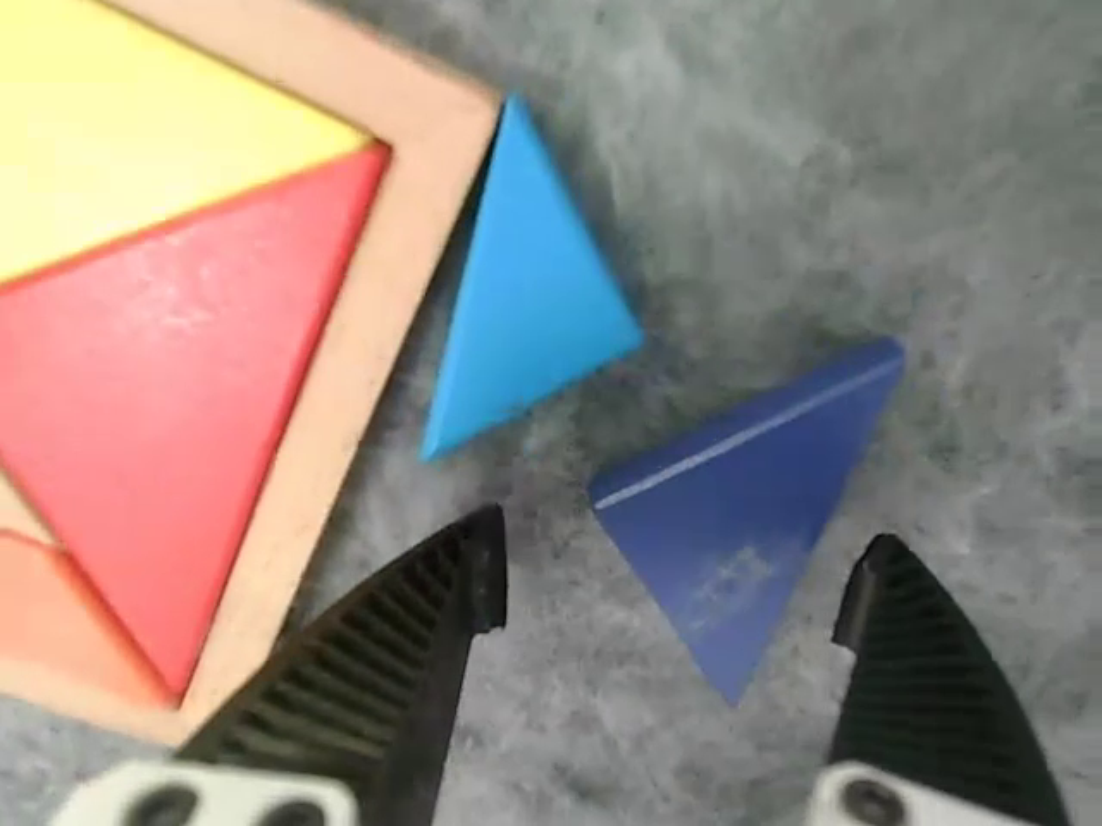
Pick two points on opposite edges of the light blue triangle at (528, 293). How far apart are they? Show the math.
Physical span ≈ 2.3 cm
Opposite edges: (462, 277), (634, 319)
Span in the image = √((634 − 462)² + (319 − 277)²) = 177 px
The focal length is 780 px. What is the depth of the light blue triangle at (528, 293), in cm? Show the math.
Depth = focal length × physical span ÷ span in the image = 780 × 2.3 ÷ 177 = 10.1 cm
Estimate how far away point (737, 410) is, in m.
0.116
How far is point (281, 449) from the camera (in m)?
0.112
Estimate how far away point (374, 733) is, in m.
0.082
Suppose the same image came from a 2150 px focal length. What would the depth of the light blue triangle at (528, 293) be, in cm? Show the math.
Depth = focal length × physical span ÷ span in the image = 2150 × 2.3 ÷ 177 = 27.9 cm
